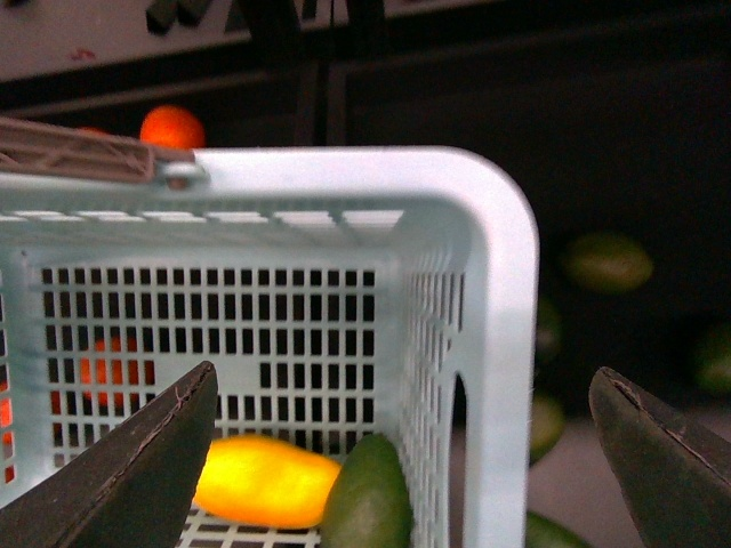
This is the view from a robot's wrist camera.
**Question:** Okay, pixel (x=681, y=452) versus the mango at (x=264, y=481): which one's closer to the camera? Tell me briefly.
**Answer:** pixel (x=681, y=452)

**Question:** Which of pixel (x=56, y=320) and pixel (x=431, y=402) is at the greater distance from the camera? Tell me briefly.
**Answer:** It's pixel (x=56, y=320).

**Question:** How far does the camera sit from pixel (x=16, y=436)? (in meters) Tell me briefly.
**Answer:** Maybe 0.364 m.

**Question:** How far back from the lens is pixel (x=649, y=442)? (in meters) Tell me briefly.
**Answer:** I'd say 0.081 m.

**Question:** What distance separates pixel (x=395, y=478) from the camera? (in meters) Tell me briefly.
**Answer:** Depth: 0.298 m.

